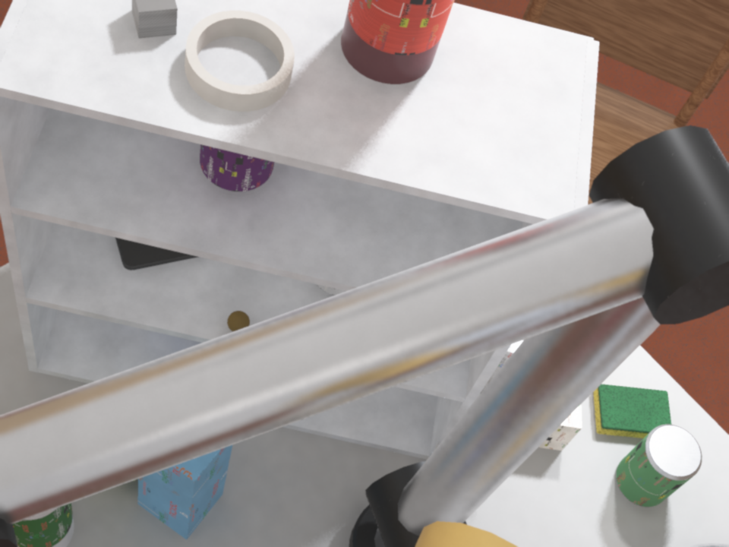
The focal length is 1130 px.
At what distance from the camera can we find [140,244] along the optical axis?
1.31 metres

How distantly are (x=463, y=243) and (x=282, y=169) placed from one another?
0.670 ft

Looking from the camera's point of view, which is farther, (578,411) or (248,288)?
(578,411)

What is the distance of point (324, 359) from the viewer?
0.75 m

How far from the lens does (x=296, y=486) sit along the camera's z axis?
1410mm

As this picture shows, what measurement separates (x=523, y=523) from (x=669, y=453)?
0.665 feet

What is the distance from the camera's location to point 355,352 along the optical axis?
2.469 ft

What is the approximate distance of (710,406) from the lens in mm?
2629

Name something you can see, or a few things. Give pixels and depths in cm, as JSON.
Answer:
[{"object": "block", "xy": [155, 17], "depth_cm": 98.0}, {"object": "ball", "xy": [238, 320], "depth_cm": 126.3}]

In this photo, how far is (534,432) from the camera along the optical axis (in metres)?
1.00

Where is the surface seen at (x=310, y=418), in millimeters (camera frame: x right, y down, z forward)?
(-69, 186, 1446)

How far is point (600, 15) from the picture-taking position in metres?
2.29

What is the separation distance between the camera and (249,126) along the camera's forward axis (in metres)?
0.97

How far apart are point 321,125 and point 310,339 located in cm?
28.6

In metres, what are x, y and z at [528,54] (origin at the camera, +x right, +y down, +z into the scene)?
(0.156, -0.207, 1.070)

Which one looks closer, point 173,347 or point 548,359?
point 548,359

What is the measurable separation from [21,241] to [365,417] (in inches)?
19.95

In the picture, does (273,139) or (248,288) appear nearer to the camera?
(273,139)
